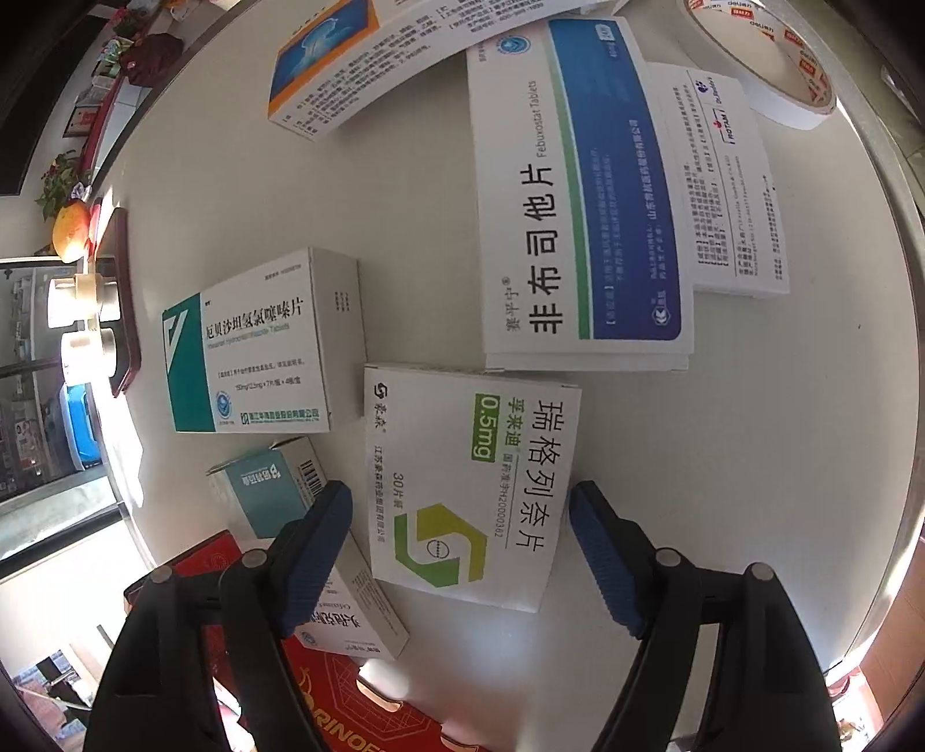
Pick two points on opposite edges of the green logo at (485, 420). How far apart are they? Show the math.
True size ≈ 2.2 cm
Edge pixels: (482, 461), (487, 395)
Apparent size = √((487 − 482)² + (461 − 395)²) = 66 px
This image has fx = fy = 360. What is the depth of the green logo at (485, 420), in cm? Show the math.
Depth = focal length × true size ÷ apparent size = 360 × 2.2 ÷ 66 = 12.0 cm
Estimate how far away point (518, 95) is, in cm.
8.1
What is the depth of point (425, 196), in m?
0.12
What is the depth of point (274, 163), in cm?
13.7
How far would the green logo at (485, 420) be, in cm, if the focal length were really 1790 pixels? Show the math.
Depth = focal length × true size ÷ apparent size = 1790 × 2.2 ÷ 66 = 59.7 cm
